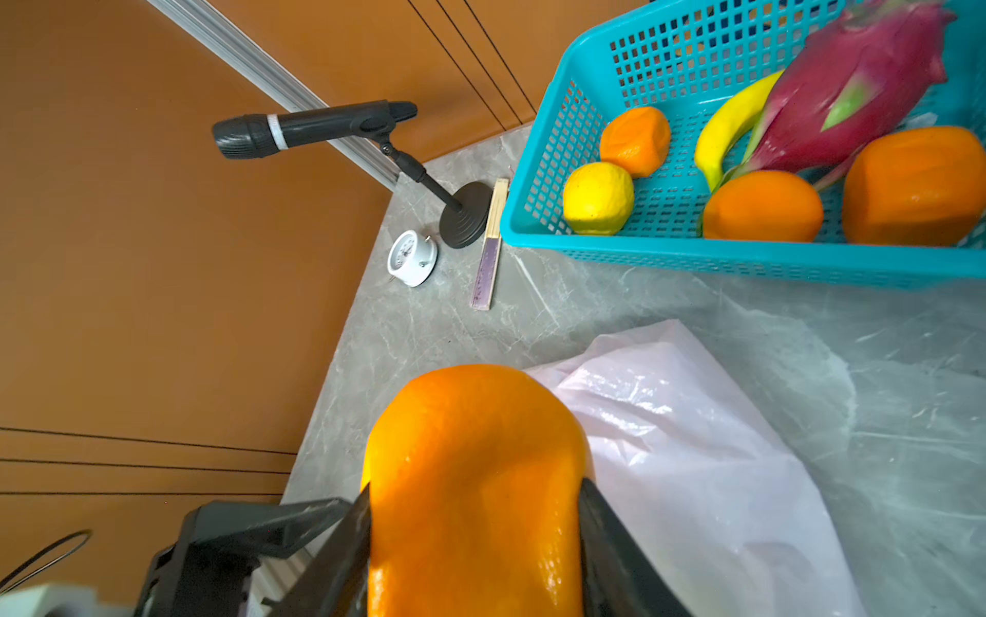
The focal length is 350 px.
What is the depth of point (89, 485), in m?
0.50
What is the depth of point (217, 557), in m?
0.20
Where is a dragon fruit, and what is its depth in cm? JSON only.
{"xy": [868, 67], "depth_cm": 23.0}
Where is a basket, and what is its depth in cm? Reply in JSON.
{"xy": [679, 54], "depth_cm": 37.3}
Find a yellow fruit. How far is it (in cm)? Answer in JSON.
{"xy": [597, 196], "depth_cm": 35.3}
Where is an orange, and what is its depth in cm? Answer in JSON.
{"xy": [477, 464], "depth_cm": 8.3}
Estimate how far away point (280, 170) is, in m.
0.68
